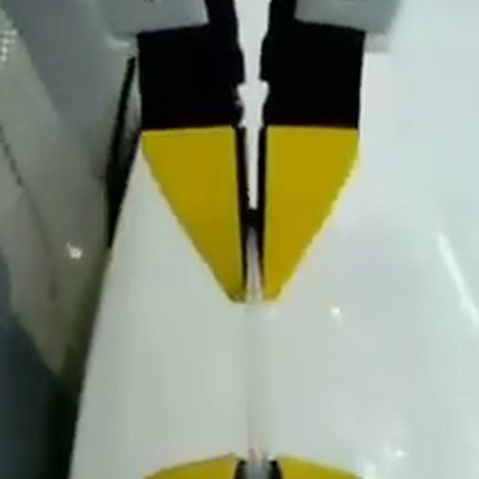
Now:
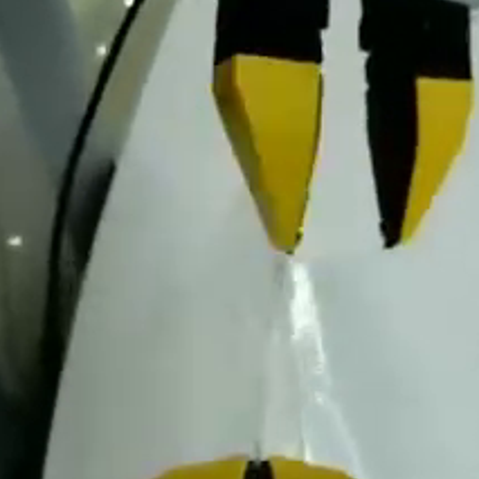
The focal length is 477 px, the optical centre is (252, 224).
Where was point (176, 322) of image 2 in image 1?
[210, 303]
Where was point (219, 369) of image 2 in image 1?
[260, 351]
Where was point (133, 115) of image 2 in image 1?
hidden
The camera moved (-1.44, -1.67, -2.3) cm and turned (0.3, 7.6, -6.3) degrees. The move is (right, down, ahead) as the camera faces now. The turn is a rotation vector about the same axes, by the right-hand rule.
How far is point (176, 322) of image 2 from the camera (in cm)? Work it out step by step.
Same point in image 1: (210, 303)
Lens distortion: small
Without the rotation = (210, 303) rotated by (-0.3, -7.6, 6.3) degrees = (136, 299)
Parallax in x = 136 - 176 = -40 px
Pixels from centre = 136 - 252 = -116 px
Depth = (focal length × move right - pixels from centre × move ahead) / parallax = (477 × (-1.44) - (-116) × (-2.3)) / (-40) = (-686.88 - 266.8) / (-40) = -953.68 / (-40) = 23.8 cm
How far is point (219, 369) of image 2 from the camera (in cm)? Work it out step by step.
Same point in image 1: (260, 351)
Lens distortion: too large to triangulate
Depth ≈ 24.0 cm
